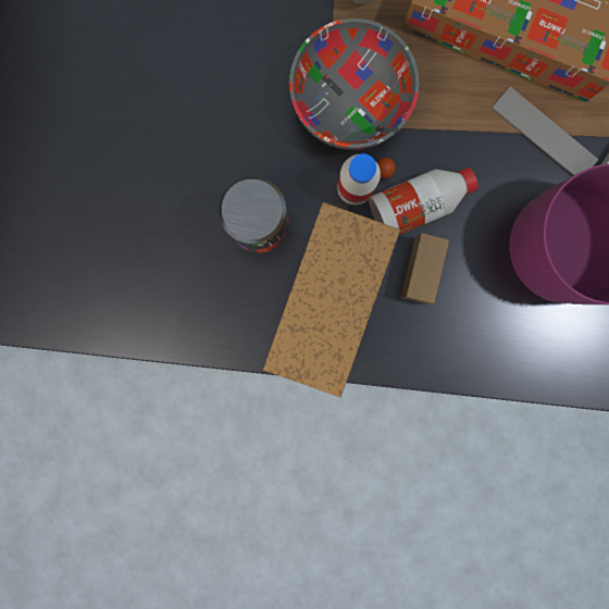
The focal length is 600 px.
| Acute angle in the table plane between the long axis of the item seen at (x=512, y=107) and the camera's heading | 50° |
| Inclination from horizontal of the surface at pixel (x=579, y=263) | 0° |
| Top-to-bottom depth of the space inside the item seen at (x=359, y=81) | 5.0 cm |
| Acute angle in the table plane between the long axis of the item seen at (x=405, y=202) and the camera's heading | 68° |
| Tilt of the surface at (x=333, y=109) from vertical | 90° |
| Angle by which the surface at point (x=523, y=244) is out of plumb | 1° |
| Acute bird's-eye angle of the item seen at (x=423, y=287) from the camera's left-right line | 76° |
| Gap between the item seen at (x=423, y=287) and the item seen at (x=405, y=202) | 0.9 cm |
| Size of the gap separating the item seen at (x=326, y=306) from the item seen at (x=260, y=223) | 3.6 cm |
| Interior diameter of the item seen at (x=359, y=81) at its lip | 14.5 cm |
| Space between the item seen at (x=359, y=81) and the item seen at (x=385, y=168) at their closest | 2.1 cm |
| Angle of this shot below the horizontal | 89° |
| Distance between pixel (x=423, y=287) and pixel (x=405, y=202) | 10.3 cm |
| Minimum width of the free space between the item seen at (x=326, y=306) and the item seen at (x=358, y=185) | 4.8 cm |
